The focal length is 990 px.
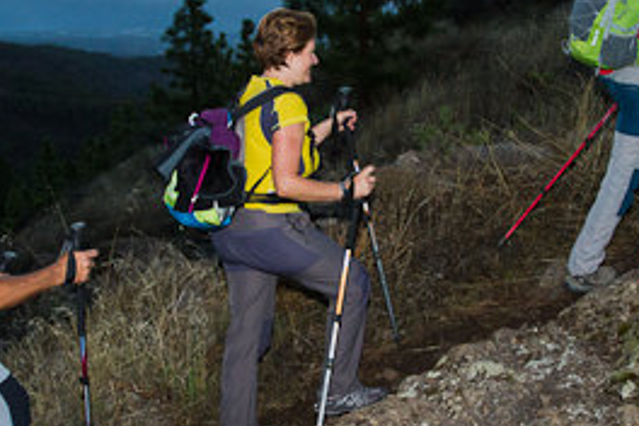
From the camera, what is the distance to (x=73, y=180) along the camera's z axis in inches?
1874

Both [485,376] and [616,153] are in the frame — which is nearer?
[485,376]

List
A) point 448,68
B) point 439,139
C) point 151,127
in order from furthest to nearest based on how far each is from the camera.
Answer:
point 151,127, point 448,68, point 439,139

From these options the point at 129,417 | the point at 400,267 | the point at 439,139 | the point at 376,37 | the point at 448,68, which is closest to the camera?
the point at 129,417

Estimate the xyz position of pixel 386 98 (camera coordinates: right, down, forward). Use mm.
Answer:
(1476, -2539, 21636)

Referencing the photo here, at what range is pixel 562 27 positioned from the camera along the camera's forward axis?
1424cm

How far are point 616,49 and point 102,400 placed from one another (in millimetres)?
3129

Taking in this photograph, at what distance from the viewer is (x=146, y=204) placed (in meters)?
18.4

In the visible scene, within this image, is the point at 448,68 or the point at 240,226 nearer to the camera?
the point at 240,226

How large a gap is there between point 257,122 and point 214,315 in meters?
2.16

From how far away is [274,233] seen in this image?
3998 mm

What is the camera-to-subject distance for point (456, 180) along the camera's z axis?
22.4ft

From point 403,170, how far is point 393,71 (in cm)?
1573

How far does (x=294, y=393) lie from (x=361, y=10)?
1910 cm

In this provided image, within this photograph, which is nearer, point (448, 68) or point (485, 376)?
point (485, 376)

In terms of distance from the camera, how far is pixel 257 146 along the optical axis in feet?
12.7

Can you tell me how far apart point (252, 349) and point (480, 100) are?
797cm

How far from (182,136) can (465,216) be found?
10.3ft

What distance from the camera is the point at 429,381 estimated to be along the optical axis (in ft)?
13.0

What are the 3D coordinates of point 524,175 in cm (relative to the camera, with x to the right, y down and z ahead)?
(143, -26, 682)

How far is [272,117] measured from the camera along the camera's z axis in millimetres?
3817

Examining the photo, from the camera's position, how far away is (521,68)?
39.9 ft

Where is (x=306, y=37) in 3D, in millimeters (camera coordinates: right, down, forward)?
(-50, -689, 3858)
